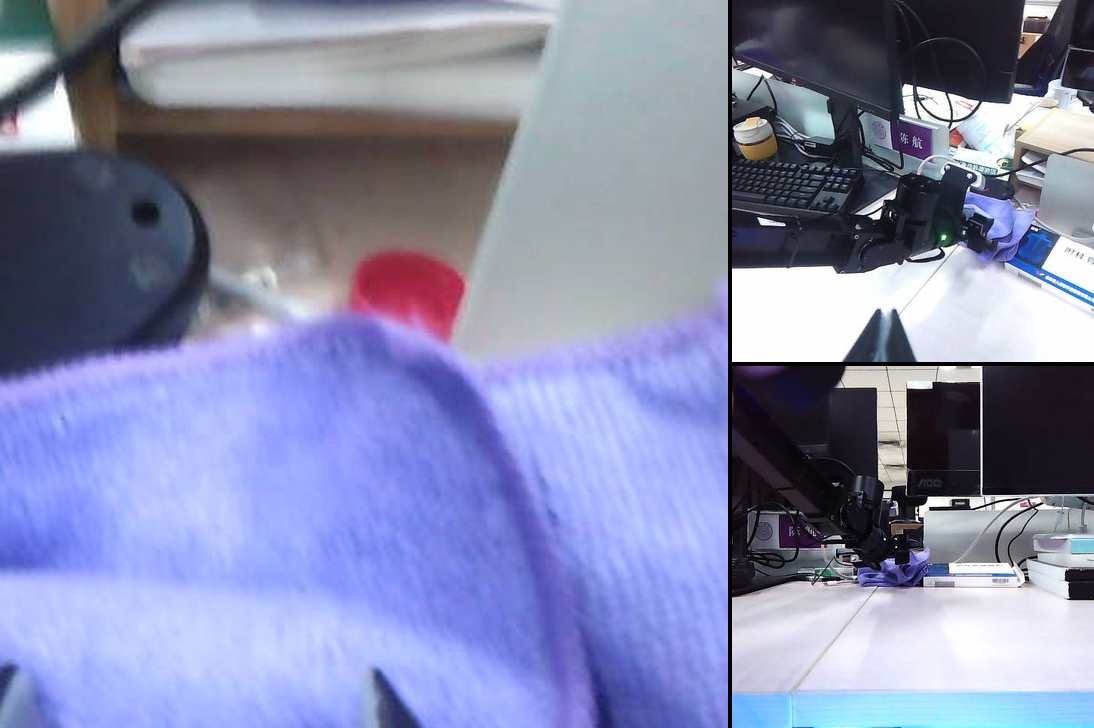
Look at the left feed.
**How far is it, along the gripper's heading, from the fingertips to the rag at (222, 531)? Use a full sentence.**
Only counting the approach direction, the rag at (222, 531) is forward of the fingertip plane by 3.4 cm.

